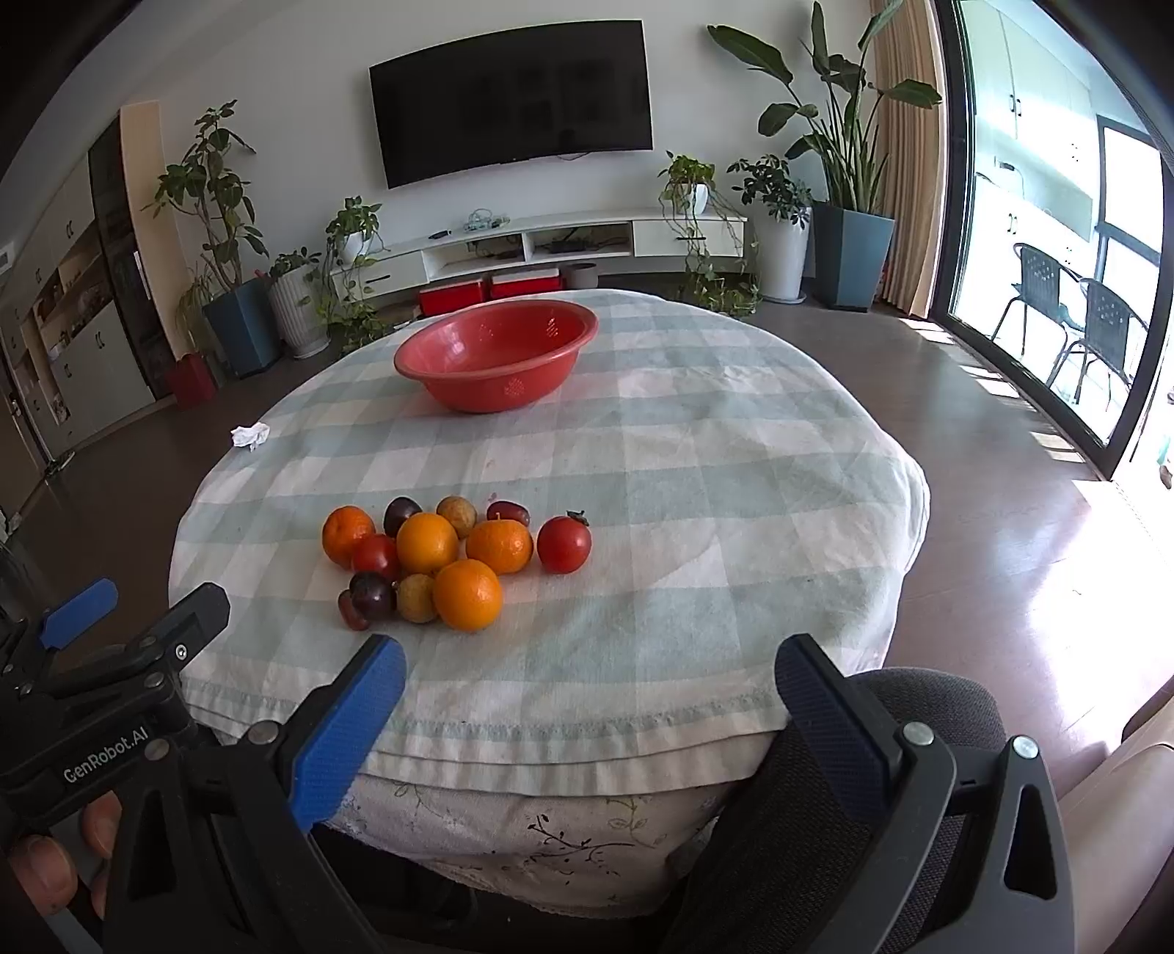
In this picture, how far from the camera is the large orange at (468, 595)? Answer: 21.8 cm
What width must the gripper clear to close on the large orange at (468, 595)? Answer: 3.7 cm
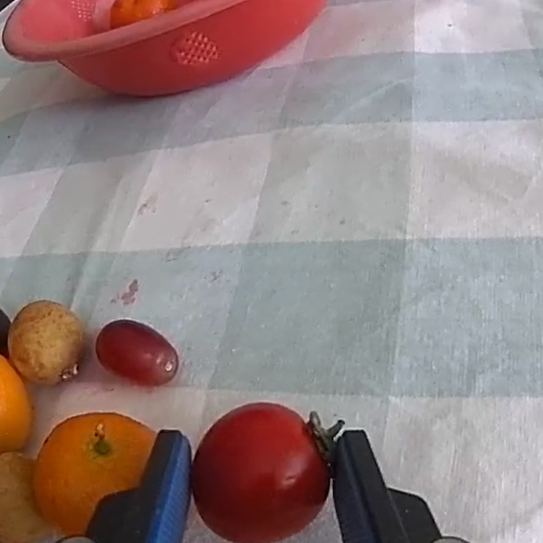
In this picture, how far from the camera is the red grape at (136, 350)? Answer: 16.4 cm
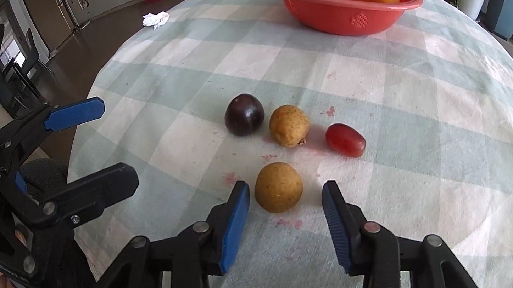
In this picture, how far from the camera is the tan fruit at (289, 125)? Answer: 13.4 cm
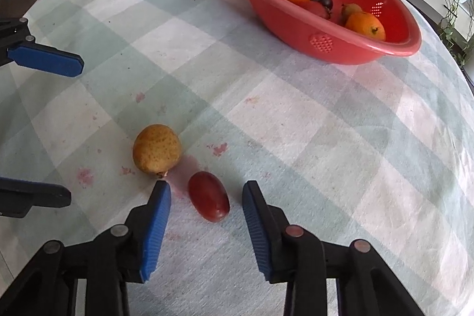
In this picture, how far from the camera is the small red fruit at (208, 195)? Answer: 11.4 cm
